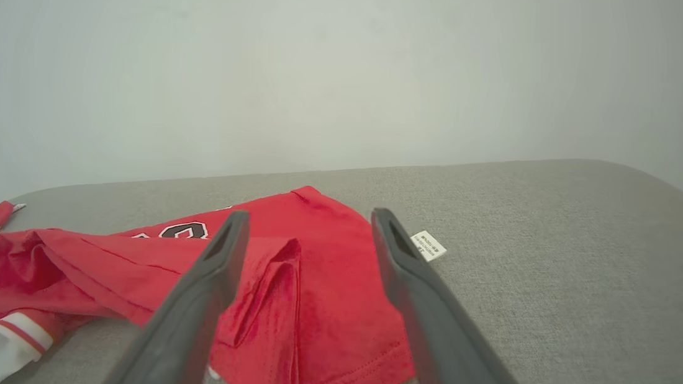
- the surface at x=27, y=271-to-surface at x=316, y=144 depth gap: 37.5cm
- lens-to-surface at x=448, y=105 distance: 55.3cm
- the surface at x=415, y=44 camera distance: 51.7cm
- line length the surface at x=657, y=117 to the surface at x=27, y=271: 88.1cm
- lens-to-surface at x=505, y=82 distance: 53.1cm
- the surface at x=52, y=95 depth (from camera): 59.5cm
- the surface at x=657, y=117 range from camera: 53.1cm
- true distance the surface at x=52, y=95 to the surface at x=505, y=82: 88.3cm
